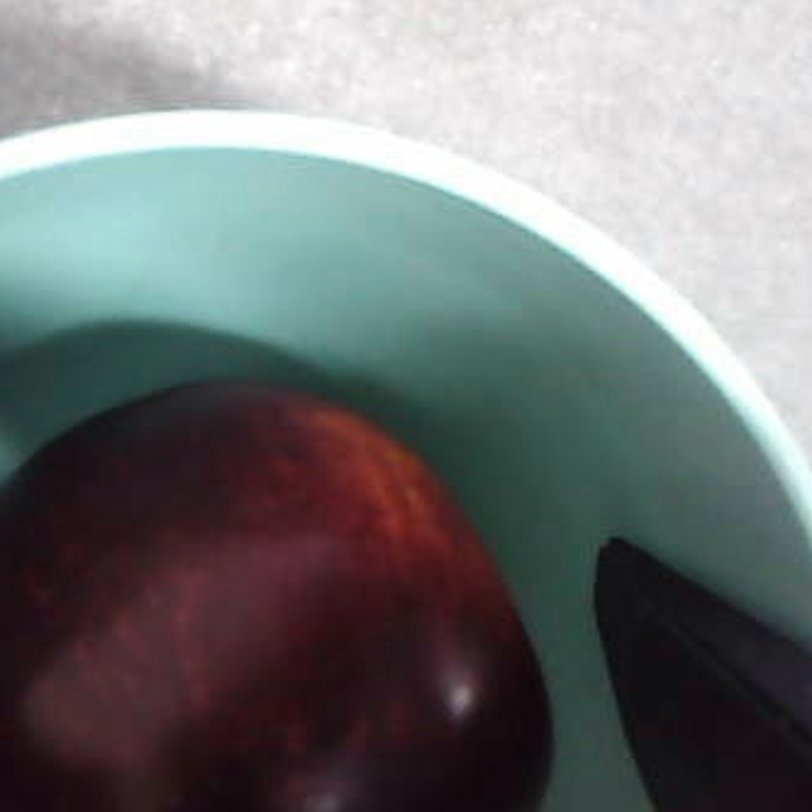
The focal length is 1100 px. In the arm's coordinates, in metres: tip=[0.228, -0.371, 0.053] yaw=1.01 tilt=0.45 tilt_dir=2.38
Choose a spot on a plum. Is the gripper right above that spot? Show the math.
Plum: pixel (237, 637)
Where the gripper would land: (275, 577)
Gap right in the picture ≈ -0.007 m
Gap up in the picture ≈ -0.001 m
Picture right, in the arm's axes = (cos(yaw), sin(yaw)) = (cos(1.01), sin(1.01)) = (0.532, 0.847)
Picture up, in the arm's axes = (-sin(yaw), cos(yaw)) = (-0.847, 0.532)
Move = gap right × picture right + gap up × picture up = -0.007 × (0.532, 0.847) + (-0.001) × (-0.847, 0.532) = (-0.003, -0.006) m
Target = tip + move = (0.228, -0.371) + (-0.003, -0.006) = (0.225, -0.377) m
Length of the move = √((-0.003)² + (-0.006)²) = 0.007 m
Lined up (within 0.02 m)? 0.007 < 0.02, so yes
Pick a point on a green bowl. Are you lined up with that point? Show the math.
Green bowl: pixel (203, 249)
Where the gripper would land: (275, 577)
Gap right in the picture ≈ -0.008 m
Gap up in the picture ≈ 0.037 m
Picture right, in the arm's axes = (cos(yaw), sin(yaw)) = (cos(1.01), sin(1.01)) = (0.532, 0.847)
Picture up, in the arm's axes = (-sin(yaw), cos(yaw)) = (-0.847, 0.532)
Move = gap right × picture right + gap up × picture up = -0.008 × (0.532, 0.847) + 0.037 × (-0.847, 0.532) = (-0.036, 0.013) m
Target = tip + move = (0.228, -0.371) + (-0.036, 0.013) = (0.192, -0.358) m
Length of the move = √((-0.036)² + 0.013²) = 0.038 m
Lined up (within 0.02 m)? 0.038 ≥ 0.02, so no
